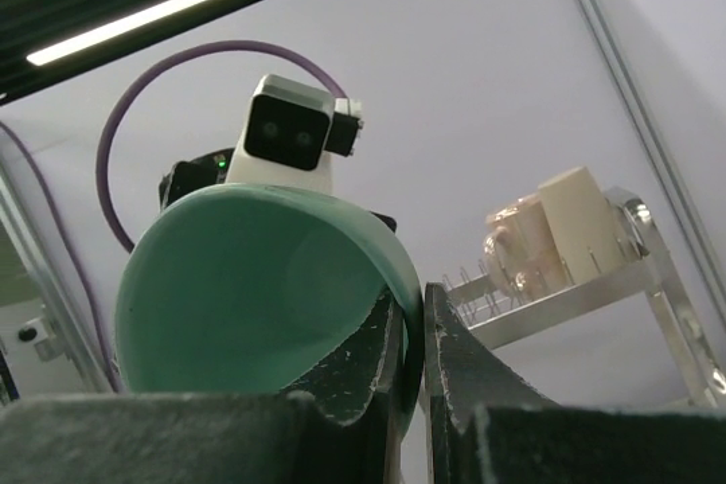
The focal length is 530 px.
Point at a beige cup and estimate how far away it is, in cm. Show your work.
Position in the image: (578, 210)
Edge pixels: (553, 234), (613, 214)
Size in the image = sqrt((613 - 553)**2 + (234 - 214)**2) = 63 px
Real size ~ 6.9 cm
Distance from the camera = focal length * real size / size in the image = 530 * 6.9 / 63 = 58.0 cm
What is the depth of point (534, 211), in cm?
64.0
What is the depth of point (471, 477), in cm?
3.7
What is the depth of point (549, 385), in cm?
93.6
